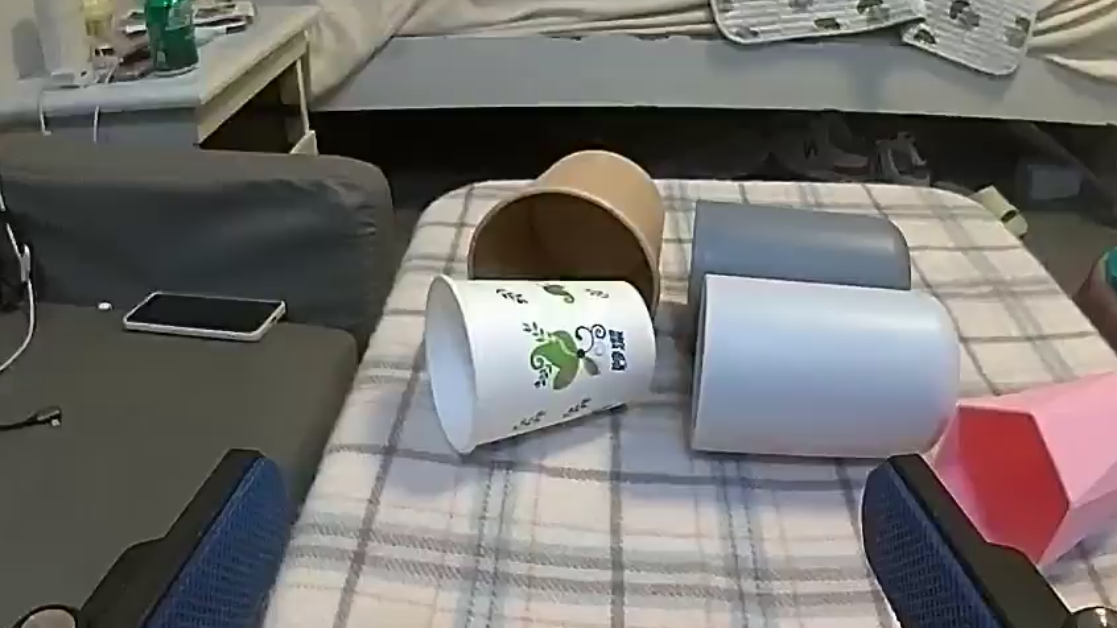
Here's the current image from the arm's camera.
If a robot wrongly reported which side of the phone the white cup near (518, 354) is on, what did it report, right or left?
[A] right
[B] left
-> [B]
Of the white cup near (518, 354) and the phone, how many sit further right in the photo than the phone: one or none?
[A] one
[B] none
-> [A]
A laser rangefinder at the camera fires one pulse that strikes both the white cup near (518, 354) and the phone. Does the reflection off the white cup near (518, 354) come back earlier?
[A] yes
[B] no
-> [A]
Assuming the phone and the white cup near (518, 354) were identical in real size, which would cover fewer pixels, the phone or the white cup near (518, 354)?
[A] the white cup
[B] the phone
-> [B]
